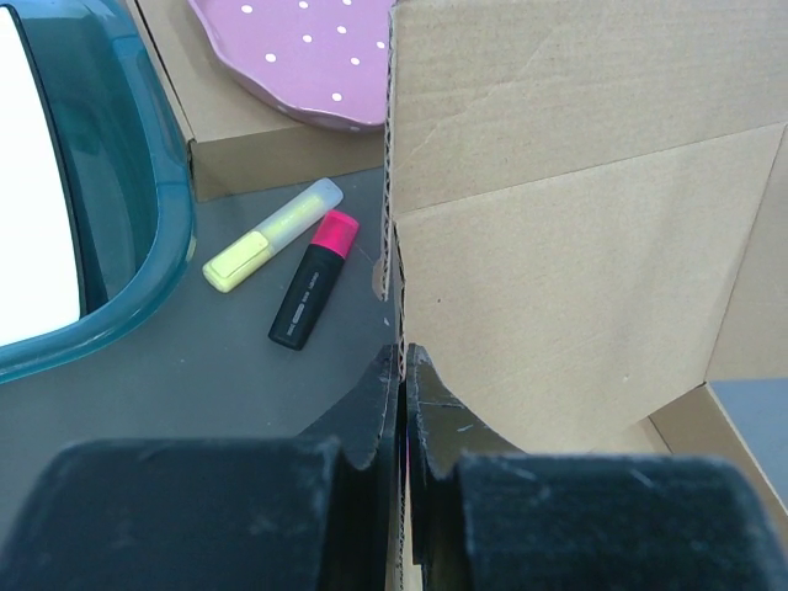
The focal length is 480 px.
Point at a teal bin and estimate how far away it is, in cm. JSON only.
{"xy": [113, 122], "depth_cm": 31.6}
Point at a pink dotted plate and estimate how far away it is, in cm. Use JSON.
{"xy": [310, 58], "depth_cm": 32.7}
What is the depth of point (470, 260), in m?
0.183
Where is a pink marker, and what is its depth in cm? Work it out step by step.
Pixel: (315, 277)
Opposite edges: (297, 272), (332, 287)
Apparent size = √((332 − 297)² + (287 − 272)²) = 38 px
Physical size ≈ 2.6 cm
Depth = focal length × physical size / apparent size = 480 × 2.6 / 38 = 32.8 cm
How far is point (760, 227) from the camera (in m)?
0.283
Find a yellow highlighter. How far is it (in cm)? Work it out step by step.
Pixel: (266, 239)
Opposite edges: (210, 282), (338, 187)
Apparent size = √((338 − 210)² + (282 − 187)²) = 159 px
Physical size ≈ 11.8 cm
Depth = focal length × physical size / apparent size = 480 × 11.8 / 159 = 35.6 cm
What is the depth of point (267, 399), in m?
0.306
